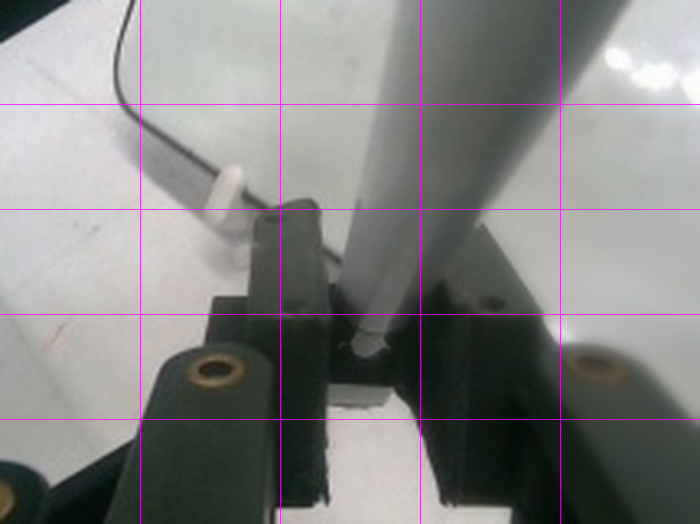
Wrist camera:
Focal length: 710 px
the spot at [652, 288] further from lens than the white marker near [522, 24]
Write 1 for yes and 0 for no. 1
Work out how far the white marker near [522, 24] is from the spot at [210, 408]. about 4.4 centimetres
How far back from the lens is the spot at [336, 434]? about 21.0 centimetres
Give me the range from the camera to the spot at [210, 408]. about 6.6 centimetres
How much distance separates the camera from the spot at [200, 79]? about 26.9 centimetres
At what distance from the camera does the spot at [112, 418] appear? about 23.4 centimetres
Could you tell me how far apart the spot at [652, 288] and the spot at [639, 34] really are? about 5.6 centimetres
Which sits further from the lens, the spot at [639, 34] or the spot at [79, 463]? the spot at [79, 463]
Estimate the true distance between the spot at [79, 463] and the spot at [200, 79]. about 14.5 centimetres
